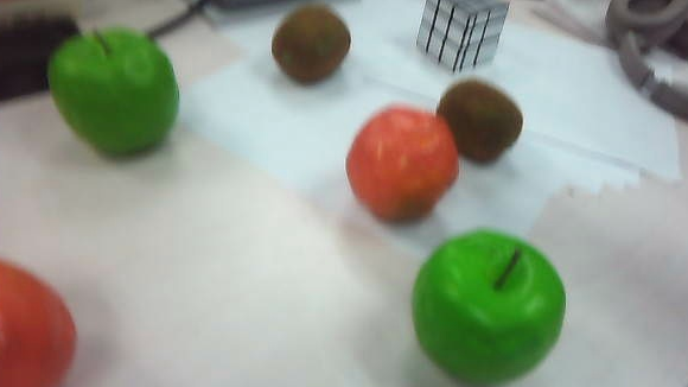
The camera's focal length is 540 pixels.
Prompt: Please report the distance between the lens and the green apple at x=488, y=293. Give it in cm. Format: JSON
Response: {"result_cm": 26.9}

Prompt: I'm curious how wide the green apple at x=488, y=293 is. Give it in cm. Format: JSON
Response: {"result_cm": 7.6}

